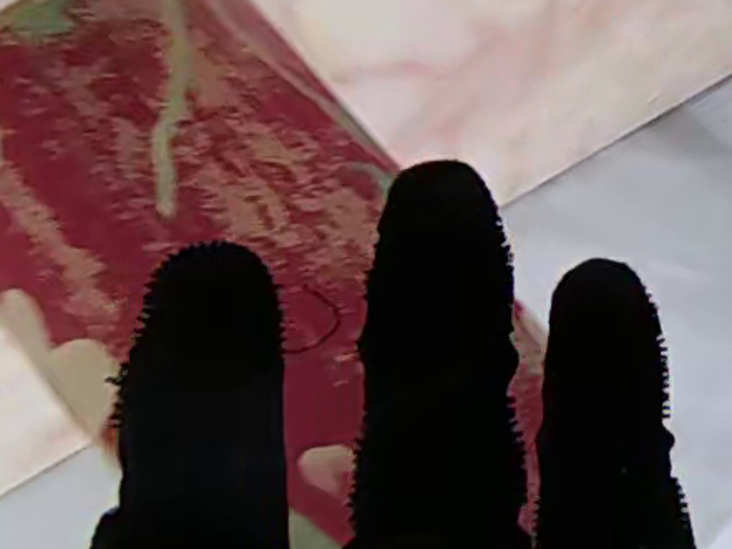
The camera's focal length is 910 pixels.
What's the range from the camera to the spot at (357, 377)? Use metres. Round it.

0.20

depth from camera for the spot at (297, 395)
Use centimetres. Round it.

20

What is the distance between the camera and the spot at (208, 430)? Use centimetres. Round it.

10

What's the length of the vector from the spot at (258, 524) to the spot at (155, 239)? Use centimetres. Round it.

12

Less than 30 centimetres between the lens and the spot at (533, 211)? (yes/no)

No

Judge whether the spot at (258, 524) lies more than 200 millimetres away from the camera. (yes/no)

No

